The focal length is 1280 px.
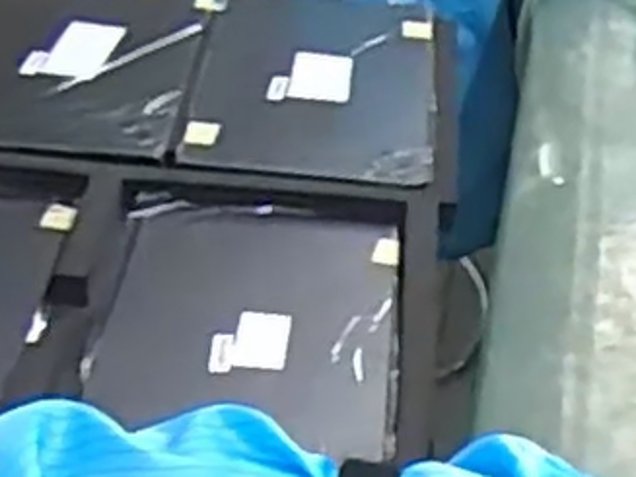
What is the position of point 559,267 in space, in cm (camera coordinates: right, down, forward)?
(12.1, 1.5, 63.9)

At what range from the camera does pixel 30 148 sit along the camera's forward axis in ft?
2.749

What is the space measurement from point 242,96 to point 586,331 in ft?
1.212

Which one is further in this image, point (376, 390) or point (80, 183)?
point (80, 183)

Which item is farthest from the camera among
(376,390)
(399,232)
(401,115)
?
(401,115)

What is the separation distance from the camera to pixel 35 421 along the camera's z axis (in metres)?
0.401

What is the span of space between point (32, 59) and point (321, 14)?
21.9 centimetres

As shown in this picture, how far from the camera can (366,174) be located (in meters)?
0.842

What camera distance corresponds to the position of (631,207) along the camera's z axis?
2.239ft

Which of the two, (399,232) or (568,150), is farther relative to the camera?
(399,232)

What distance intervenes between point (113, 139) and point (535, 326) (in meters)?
0.354

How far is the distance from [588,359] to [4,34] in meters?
0.527

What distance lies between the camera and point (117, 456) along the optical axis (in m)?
0.394

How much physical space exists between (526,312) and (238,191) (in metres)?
0.272

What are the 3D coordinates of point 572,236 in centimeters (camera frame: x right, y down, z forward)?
(13.3, -0.1, 66.1)

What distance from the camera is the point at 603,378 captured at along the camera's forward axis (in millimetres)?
579

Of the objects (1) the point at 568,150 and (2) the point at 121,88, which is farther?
(2) the point at 121,88

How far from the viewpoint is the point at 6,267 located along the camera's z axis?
76.9 centimetres

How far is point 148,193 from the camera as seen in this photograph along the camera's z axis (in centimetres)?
82.1

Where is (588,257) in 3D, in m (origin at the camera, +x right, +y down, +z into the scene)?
(0.138, 0.010, 0.645)

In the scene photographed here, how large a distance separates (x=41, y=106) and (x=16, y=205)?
9.2 cm

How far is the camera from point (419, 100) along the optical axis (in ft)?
3.000

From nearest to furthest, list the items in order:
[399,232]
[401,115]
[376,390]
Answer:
[376,390], [399,232], [401,115]
